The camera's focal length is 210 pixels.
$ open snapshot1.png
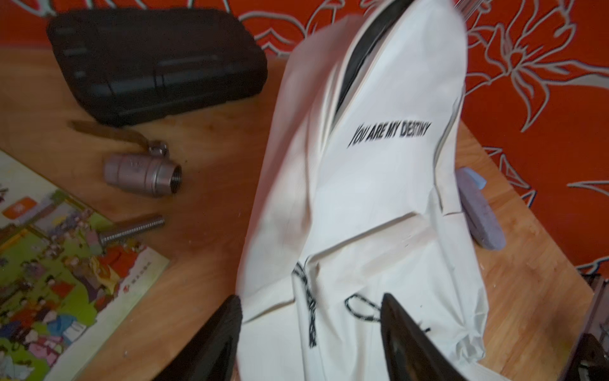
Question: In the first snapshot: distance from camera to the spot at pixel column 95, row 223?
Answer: 23.1 centimetres

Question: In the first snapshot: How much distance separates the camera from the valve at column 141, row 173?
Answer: 23.2 centimetres

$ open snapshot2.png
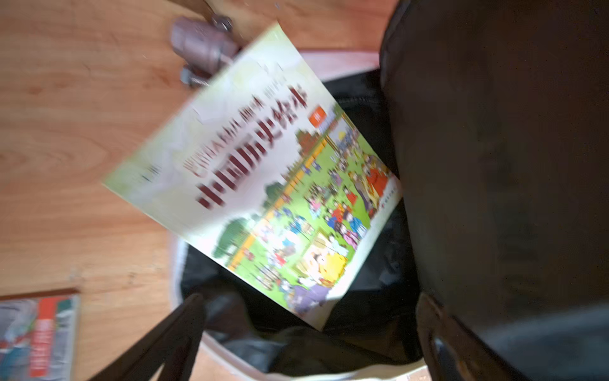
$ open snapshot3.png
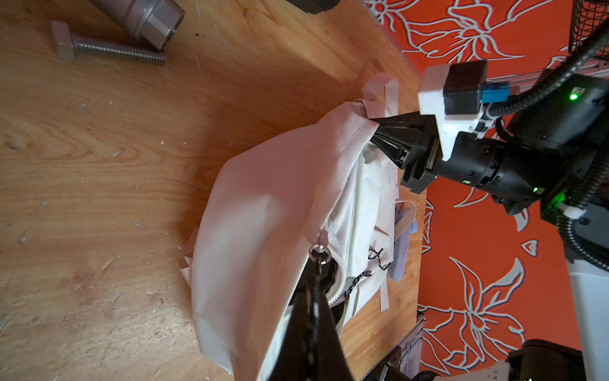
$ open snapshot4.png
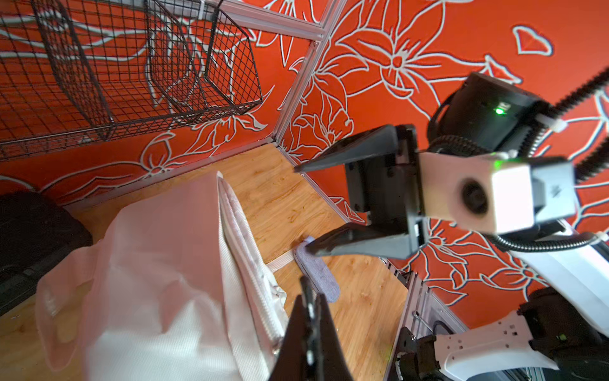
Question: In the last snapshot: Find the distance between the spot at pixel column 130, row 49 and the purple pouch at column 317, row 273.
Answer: 57.0 centimetres

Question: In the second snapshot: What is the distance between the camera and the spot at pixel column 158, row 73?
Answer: 24.4 centimetres

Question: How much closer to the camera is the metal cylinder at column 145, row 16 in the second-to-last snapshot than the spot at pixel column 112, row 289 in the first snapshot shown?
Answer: 6.5 centimetres

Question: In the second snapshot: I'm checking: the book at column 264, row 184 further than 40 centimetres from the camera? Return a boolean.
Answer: false

